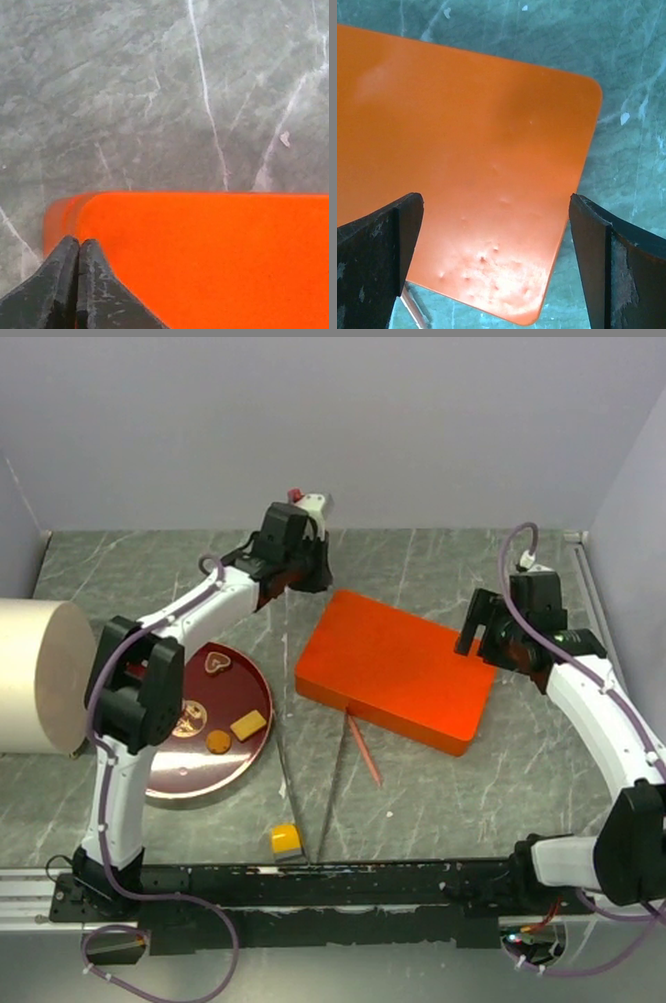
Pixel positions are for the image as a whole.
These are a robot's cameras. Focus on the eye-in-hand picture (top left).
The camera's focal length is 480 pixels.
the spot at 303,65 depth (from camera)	34 centimetres
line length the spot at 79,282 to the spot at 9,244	15 centimetres
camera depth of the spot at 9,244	25 centimetres
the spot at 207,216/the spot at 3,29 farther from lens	the spot at 3,29
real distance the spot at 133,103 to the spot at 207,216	10 centimetres
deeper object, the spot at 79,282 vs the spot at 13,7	the spot at 13,7
